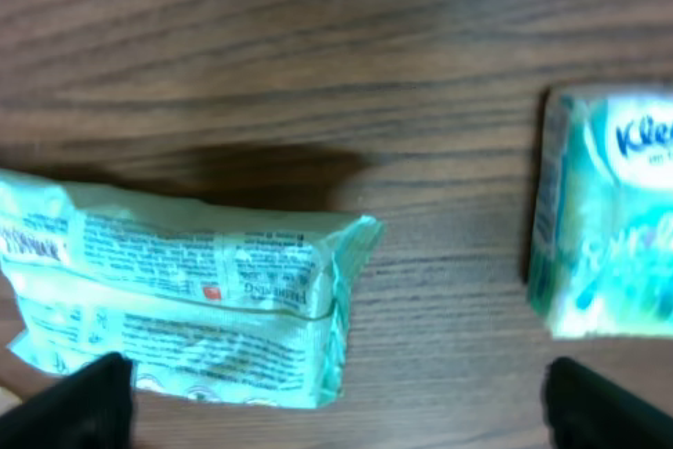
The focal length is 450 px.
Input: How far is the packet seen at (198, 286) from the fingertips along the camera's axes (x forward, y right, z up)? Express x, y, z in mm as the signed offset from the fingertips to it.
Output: (37, -44, 13)
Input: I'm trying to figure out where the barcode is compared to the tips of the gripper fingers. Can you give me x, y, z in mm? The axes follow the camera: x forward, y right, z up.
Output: (42, -100, 26)
